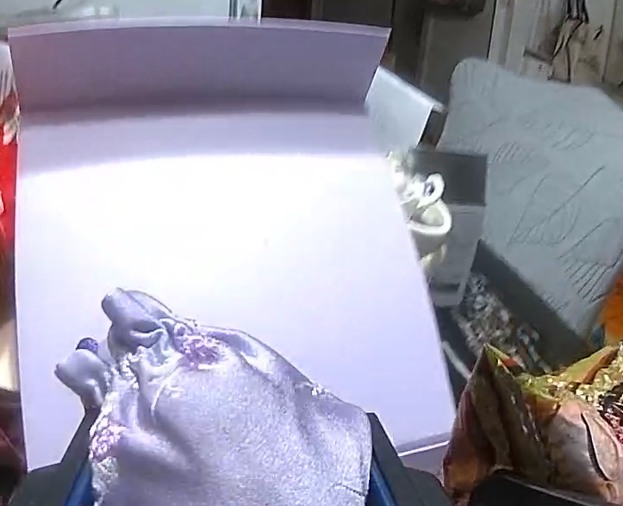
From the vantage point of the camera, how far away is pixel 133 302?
0.348ft

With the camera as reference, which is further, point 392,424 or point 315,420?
point 392,424

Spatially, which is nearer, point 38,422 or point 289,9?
point 38,422

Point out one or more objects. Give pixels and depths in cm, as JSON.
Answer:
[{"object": "satin pouch", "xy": [229, 477], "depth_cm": 8.2}, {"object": "open box", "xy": [229, 236], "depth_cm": 27.4}]

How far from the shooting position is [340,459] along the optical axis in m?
0.093

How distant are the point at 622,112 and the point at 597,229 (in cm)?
18.9

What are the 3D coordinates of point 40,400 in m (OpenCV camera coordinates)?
(-0.122, 0.067, 0.211)

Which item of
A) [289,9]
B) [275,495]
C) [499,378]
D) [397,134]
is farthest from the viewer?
[289,9]

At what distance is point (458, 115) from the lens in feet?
2.757

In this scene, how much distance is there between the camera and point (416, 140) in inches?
16.09

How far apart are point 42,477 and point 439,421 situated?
0.232m

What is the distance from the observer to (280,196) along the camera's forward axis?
0.965 feet

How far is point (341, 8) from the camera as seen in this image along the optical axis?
3310 mm

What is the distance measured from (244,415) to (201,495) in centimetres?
1.6

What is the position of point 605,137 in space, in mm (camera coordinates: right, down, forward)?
(400, -157, 623)

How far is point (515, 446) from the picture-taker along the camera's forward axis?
111mm

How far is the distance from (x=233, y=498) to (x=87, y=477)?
28 millimetres

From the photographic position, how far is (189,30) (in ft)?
0.882
